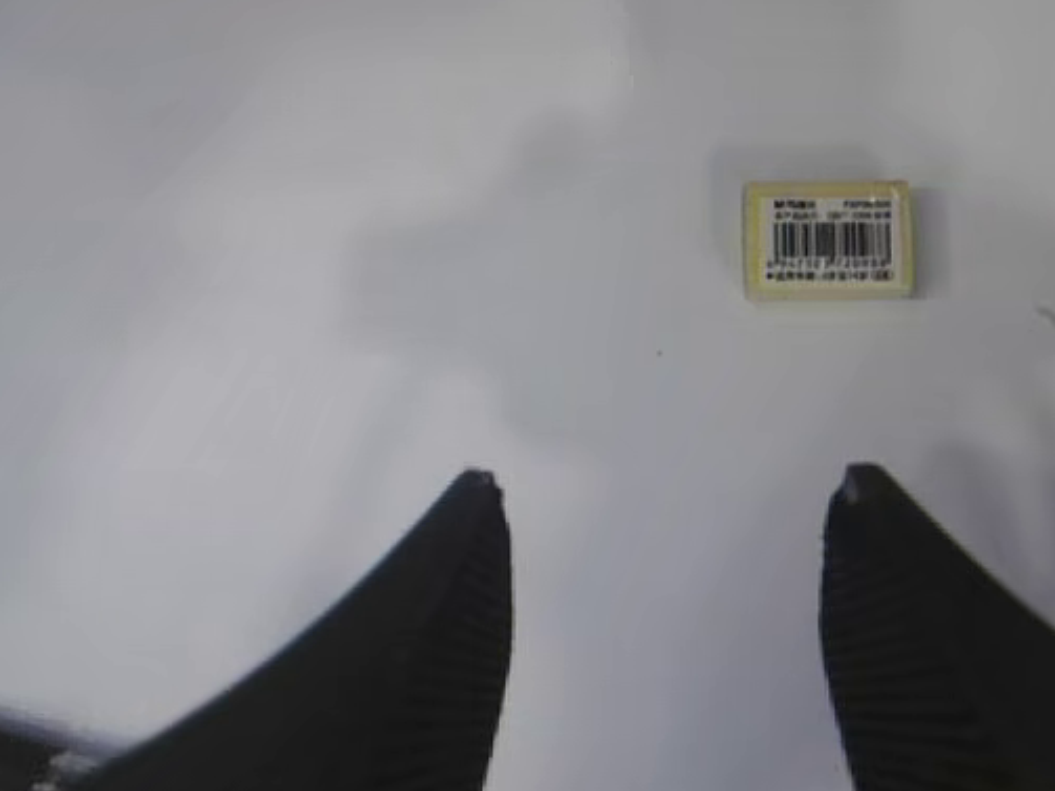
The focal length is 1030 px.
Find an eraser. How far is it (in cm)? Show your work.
Position in the image: (821, 238)
Opposite edges: (745, 240), (911, 240)
Apparent size = 911 - 745 = 166 px
Physical size: about 3.2 cm
Distance = focal length * physical size / apparent size = 1030 * 3.2 / 166 = 19.9 cm
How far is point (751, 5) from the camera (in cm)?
21.9
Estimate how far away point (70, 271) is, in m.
0.215
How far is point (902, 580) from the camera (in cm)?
9.0
